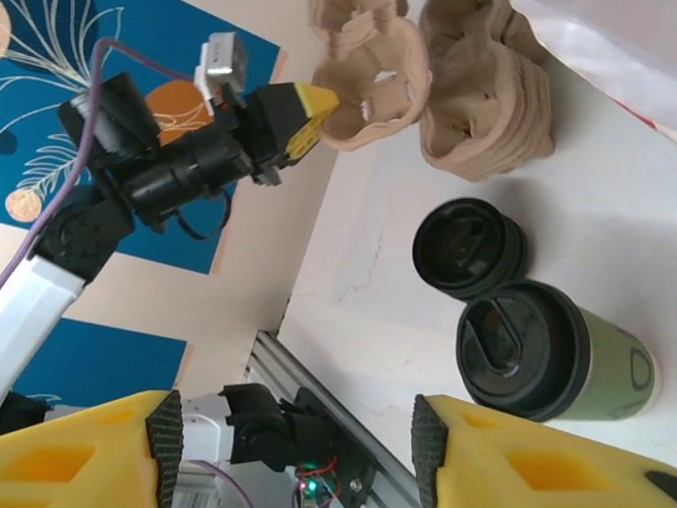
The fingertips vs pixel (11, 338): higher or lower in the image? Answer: lower
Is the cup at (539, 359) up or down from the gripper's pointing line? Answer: down
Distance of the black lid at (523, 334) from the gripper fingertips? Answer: 23.6 centimeters
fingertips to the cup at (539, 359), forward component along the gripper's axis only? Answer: 14.5 centimeters
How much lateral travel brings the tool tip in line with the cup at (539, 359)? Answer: right 13.7 centimeters
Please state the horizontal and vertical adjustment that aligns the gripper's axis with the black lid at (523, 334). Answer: right 13.4 centimeters, down 10.7 centimeters
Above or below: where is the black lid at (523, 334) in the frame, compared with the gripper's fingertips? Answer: above
